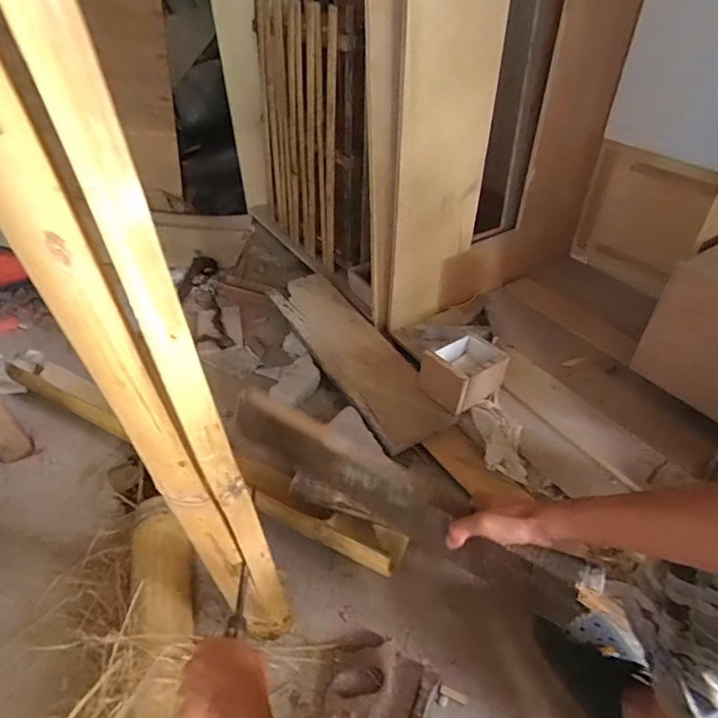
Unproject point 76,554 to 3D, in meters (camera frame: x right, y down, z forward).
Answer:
(-0.531, 0.367, 0.912)

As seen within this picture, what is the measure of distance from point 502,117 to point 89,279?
113.5cm

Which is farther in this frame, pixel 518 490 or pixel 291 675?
pixel 518 490

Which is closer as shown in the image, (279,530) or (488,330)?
(279,530)

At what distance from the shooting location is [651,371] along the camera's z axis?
1.03 m

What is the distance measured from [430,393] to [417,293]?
0.31 metres

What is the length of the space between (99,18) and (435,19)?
1.63 meters

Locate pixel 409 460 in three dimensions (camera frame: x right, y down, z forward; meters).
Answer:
(0.106, 0.216, 1.028)

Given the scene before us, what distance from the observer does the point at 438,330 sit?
124.4cm

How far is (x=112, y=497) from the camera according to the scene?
3.292 feet

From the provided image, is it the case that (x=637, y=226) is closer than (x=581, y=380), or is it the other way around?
(x=581, y=380)

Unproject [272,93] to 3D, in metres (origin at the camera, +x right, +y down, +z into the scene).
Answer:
(-0.248, -0.762, 1.390)

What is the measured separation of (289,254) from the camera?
1.63 metres

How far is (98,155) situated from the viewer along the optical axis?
295 millimetres

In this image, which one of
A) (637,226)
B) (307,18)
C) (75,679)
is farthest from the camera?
(637,226)

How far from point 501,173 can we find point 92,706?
1416 millimetres

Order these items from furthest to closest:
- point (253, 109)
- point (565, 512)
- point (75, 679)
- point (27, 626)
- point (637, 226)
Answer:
point (253, 109) → point (637, 226) → point (27, 626) → point (75, 679) → point (565, 512)

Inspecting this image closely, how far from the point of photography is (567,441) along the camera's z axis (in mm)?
1036

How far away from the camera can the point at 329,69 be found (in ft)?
3.71

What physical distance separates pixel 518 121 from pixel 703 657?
109.4 cm

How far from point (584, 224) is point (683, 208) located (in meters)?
0.25

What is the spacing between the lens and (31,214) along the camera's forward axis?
12.35 inches

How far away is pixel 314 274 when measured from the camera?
1.45 meters
